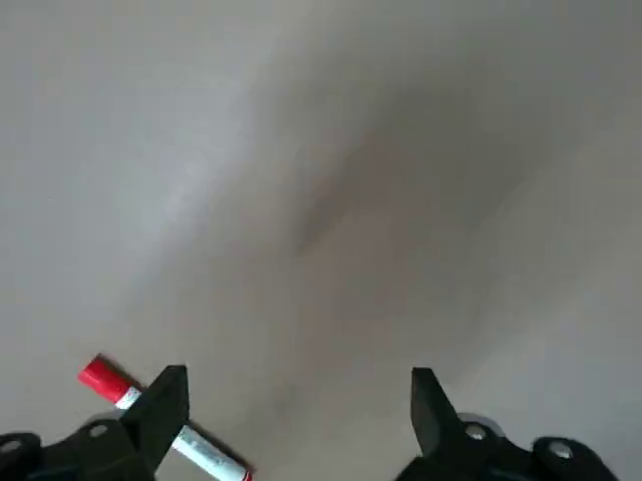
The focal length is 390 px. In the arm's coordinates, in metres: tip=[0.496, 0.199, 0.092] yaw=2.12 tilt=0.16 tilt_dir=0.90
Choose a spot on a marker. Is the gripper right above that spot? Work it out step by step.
Marker: at (206, 454)
Where the gripper would land: (303, 287)
Gap right in the picture ≈ -0.073 m
Gap up in the picture ≈ -0.124 m
Picture right, in the arm's axes = (cos(yaw), sin(yaw)) = (cos(2.12), sin(2.12)) = (-0.522, 0.853)
Picture up, in the arm's axes = (-sin(yaw), cos(yaw)) = (-0.853, -0.522)
Move = gap right × picture right + gap up × picture up = -0.073 × (-0.522, 0.853) + (-0.124) × (-0.853, -0.522) = (0.144, 0.002) m
Target = tip + move = (0.496, 0.199) + (0.144, 0.002) = (0.640, 0.201) m
Length of the move = √(0.144² + 0.002²) = 0.144 m
Lined up (within 0.02 m)? 0.144 ≥ 0.02, so no
